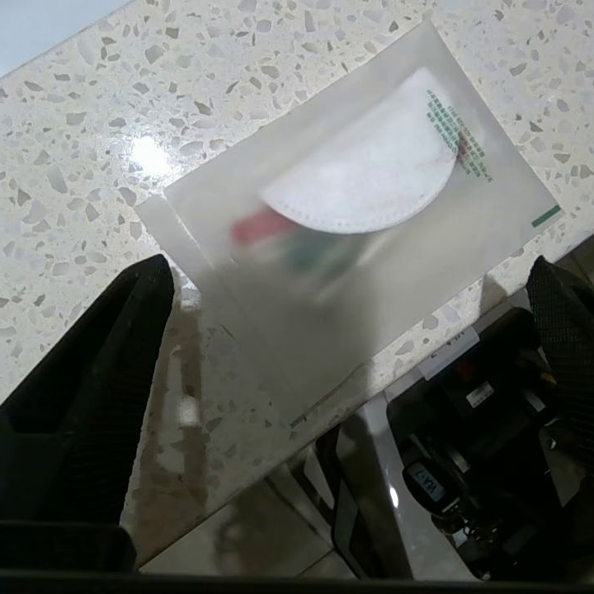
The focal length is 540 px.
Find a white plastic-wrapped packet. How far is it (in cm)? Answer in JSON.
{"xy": [356, 213], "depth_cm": 14.9}
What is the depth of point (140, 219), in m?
0.141
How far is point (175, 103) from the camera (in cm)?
14.7
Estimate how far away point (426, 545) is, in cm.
74.3
